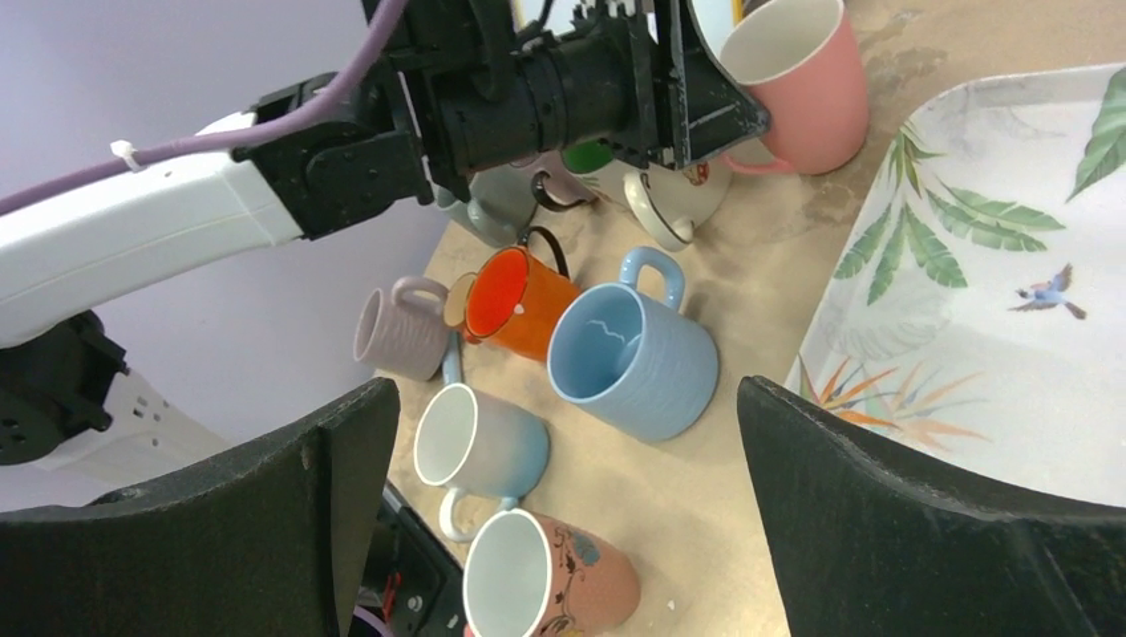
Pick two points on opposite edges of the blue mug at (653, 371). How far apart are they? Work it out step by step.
Actual size ≈ 12.1 cm
Edges: (585, 292), (695, 418)
Size in pixels = √((695 - 585)² + (418 - 292)²) = 167 px
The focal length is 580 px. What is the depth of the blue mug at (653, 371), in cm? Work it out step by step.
Distance = focal length · actual size / size in pixels = 580 · 12.1 / 167 = 42.0 cm
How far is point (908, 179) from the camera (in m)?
0.374
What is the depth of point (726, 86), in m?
0.334
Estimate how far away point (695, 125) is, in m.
0.331
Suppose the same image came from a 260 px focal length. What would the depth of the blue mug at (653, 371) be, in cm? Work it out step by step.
Distance = focal length · actual size / size in pixels = 260 · 12.1 / 167 = 18.8 cm
